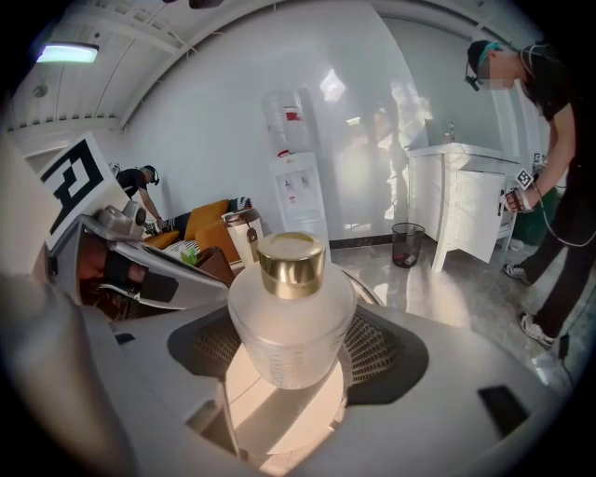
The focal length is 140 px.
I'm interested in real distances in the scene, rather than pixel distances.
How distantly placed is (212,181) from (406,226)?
1.832 m

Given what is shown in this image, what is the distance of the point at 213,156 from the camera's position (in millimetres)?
1156

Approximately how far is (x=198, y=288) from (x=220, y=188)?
1458 mm

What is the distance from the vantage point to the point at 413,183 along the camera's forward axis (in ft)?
2.930

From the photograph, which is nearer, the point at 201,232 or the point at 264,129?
the point at 201,232

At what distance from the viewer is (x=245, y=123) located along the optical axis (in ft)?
3.272

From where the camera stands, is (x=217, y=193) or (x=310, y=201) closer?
(x=310, y=201)

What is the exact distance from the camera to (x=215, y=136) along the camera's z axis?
1.076 m

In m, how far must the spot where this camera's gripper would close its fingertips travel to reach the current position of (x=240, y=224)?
0.231

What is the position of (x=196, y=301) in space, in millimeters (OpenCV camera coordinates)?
(-83, 56, 96)

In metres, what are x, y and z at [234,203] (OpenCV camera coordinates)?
(-0.597, -0.293, 1.272)

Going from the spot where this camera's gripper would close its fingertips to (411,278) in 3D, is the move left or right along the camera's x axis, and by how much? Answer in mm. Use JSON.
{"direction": "right", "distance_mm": 768}

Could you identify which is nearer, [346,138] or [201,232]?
[201,232]

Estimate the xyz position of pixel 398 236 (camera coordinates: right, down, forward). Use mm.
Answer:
(721, 16, 868)

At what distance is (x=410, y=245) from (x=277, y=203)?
1.115 m

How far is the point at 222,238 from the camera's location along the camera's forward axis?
2.854 ft

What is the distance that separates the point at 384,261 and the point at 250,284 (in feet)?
3.851

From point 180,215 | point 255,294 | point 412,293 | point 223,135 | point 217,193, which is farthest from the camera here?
point 180,215

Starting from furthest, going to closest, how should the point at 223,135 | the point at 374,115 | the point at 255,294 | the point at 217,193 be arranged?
the point at 217,193, the point at 223,135, the point at 374,115, the point at 255,294

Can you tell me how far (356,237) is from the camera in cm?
122.7

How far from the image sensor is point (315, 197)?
868mm

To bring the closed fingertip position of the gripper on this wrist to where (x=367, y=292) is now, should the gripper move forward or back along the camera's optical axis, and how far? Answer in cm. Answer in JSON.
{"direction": "forward", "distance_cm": 15.0}

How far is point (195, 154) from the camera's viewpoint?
3.860 feet

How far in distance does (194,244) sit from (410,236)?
1696mm

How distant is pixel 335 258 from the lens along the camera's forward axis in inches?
46.28

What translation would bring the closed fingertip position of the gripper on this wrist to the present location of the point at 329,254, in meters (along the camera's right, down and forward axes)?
(0.252, 0.102, 0.916)

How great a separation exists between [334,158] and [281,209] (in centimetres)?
59.3
